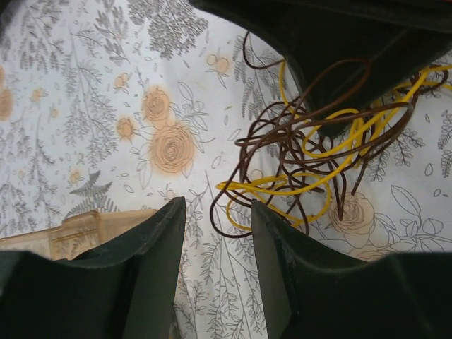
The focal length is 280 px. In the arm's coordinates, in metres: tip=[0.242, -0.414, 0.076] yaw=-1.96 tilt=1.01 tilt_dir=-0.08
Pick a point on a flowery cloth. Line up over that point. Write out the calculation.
Flowery cloth: at (129, 97)
Where the gripper would land: (252, 201)
Error right in the picture ≈ -0.116 m
Error up in the picture ≈ 0.093 m
Picture right, in the arm's axes = (cos(yaw), sin(yaw)) = (cos(-1.96), sin(-1.96)) = (-0.379, -0.925)
Picture up, in the arm's axes = (-sin(yaw), cos(yaw)) = (0.925, -0.379)
Move = error right × picture right + error up × picture up = -0.116 × (-0.379, -0.925) + 0.093 × (0.925, -0.379) = (0.130, 0.072) m
Target = tip + move = (0.242, -0.414) + (0.130, 0.072) = (0.372, -0.342) m
Length of the move = √(0.130² + 0.072²) = 0.149 m
Lined up before moving (within 0.02 m)? 0.149 ≥ 0.02, so no
